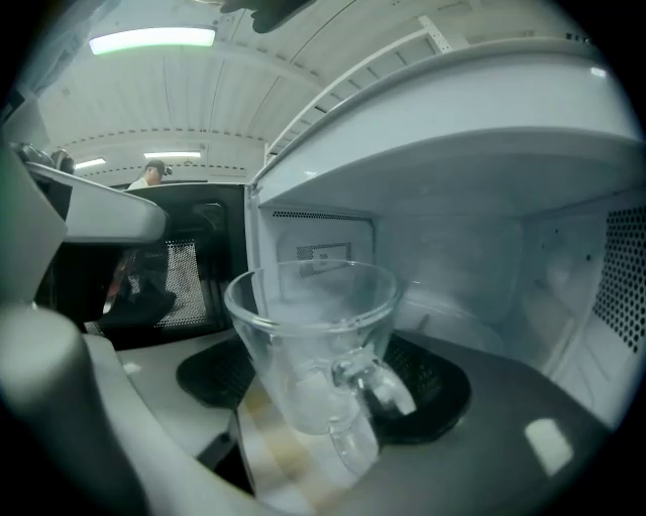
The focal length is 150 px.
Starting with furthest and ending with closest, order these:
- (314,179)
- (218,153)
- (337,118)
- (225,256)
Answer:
(218,153) > (225,256) > (314,179) > (337,118)

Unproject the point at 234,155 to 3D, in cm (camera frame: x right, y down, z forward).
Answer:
(-212.5, -247.4, 306.0)

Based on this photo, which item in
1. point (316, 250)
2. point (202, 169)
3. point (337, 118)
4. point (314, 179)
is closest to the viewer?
point (337, 118)

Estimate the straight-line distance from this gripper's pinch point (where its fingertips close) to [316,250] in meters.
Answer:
0.169

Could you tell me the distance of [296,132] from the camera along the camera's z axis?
1231mm

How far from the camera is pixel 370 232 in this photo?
12.67 inches

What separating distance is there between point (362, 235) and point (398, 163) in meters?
0.265

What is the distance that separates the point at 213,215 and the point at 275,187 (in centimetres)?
8.6

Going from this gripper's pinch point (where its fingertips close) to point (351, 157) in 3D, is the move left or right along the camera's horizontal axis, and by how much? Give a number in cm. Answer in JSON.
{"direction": "right", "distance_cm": 2.1}

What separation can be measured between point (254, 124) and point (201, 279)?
3.270 m

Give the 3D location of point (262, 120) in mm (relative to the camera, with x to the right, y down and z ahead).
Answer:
(-1011, -2367, 2037)

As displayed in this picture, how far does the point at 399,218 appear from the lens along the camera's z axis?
11.25 inches

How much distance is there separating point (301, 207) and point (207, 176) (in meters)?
5.079

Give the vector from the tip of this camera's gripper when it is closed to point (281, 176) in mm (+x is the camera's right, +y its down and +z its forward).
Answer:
(-24, -115, 4)

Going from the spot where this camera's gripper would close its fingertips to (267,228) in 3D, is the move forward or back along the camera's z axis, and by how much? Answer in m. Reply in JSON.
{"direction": "forward", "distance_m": 0.067}

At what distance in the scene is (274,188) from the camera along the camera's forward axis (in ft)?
0.404

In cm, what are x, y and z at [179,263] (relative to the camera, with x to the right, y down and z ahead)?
(-17.0, 0.9, 14.3)

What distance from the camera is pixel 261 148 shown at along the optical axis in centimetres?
275.0

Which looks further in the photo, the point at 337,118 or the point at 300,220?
the point at 300,220

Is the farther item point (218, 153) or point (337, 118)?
point (218, 153)

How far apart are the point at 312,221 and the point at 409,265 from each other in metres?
0.218

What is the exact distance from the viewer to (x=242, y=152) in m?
2.972

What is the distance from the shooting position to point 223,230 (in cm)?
15.6

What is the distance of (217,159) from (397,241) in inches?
182.96

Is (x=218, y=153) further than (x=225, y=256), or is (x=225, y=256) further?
(x=218, y=153)

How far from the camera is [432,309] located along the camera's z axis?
23.2cm

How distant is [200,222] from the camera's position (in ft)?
0.469
